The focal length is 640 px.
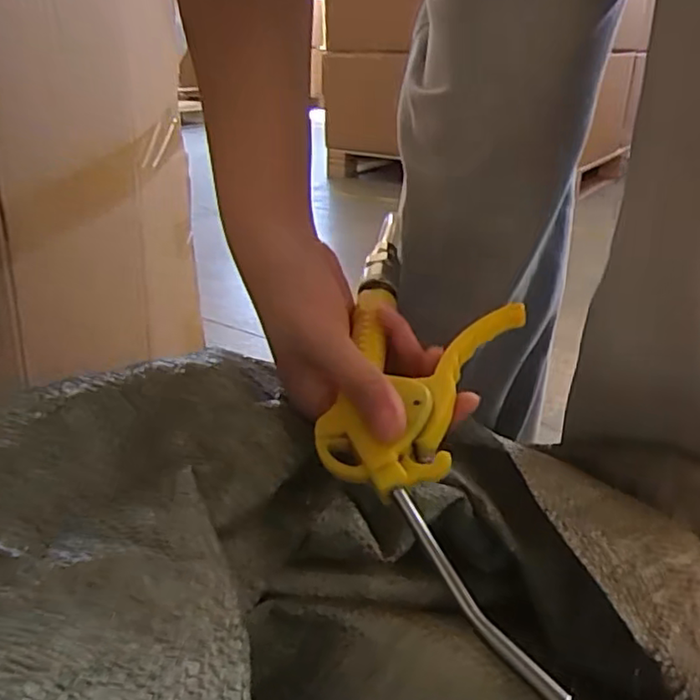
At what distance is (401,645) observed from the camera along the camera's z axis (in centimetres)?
29.3

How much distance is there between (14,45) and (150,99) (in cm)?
16.8

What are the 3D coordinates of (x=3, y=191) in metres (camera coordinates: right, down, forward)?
(-0.239, -0.109, 0.447)

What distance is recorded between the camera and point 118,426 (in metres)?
0.218

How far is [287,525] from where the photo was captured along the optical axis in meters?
0.276

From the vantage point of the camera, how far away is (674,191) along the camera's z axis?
11.03 inches

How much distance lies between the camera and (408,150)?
393mm

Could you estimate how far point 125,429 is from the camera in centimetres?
22.0

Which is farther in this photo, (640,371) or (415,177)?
(415,177)

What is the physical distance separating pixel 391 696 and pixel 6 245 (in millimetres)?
396

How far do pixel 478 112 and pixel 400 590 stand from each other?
0.247 m

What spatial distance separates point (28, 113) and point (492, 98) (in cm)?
33.1

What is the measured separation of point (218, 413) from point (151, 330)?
0.426m

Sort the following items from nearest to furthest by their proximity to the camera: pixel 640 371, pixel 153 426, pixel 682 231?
pixel 153 426 < pixel 682 231 < pixel 640 371

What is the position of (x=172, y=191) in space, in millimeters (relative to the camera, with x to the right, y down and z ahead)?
(-184, -165, 671)

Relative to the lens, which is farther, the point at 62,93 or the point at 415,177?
the point at 62,93

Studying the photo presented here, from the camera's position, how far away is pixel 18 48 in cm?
43.8

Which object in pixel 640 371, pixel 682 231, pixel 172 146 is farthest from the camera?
pixel 172 146

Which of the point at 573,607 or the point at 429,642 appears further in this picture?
the point at 573,607

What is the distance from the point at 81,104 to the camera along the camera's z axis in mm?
505

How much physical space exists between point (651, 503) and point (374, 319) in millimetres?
180

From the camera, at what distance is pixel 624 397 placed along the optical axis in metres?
0.347

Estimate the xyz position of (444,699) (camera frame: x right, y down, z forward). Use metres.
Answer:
(0.043, 0.160, 0.289)
